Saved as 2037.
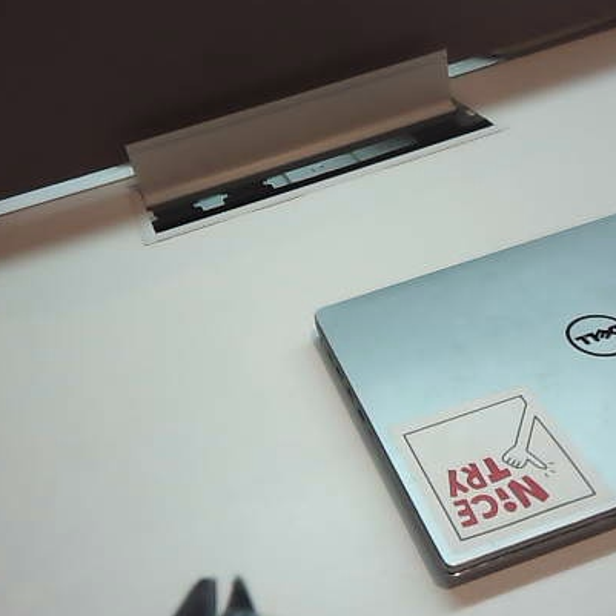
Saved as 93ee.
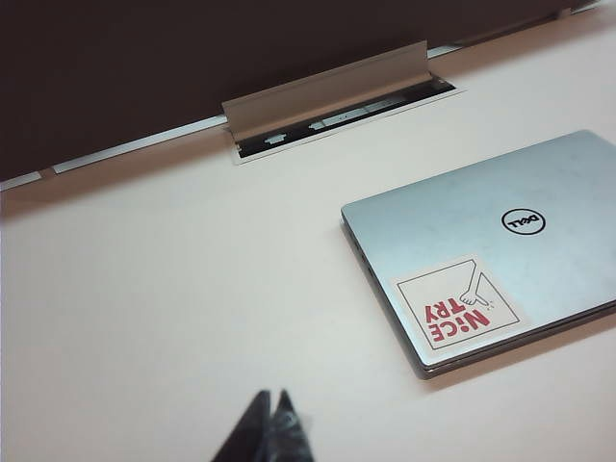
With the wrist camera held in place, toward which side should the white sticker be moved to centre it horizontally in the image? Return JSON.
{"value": "left"}
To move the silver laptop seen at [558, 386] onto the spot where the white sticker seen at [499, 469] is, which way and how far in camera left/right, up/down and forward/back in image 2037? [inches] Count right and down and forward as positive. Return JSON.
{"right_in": -1.8, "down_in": 1.7, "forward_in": -1.5}
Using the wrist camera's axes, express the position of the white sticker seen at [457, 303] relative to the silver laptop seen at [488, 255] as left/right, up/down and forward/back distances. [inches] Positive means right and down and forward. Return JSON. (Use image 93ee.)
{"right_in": -1.6, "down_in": 1.6, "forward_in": -1.3}
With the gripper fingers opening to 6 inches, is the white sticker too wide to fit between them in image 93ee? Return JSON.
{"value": false}
